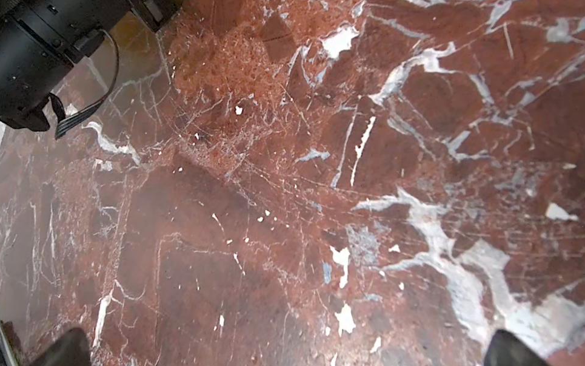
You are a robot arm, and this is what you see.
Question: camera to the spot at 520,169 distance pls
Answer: Looks like 151 mm.

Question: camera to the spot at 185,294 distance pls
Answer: Looks like 269 mm.

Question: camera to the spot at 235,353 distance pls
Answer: Looks like 237 mm.

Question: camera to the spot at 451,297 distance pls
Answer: Looks like 166 mm.

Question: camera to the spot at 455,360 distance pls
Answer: Looks like 164 mm.

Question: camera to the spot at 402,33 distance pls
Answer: Looks like 184 mm.

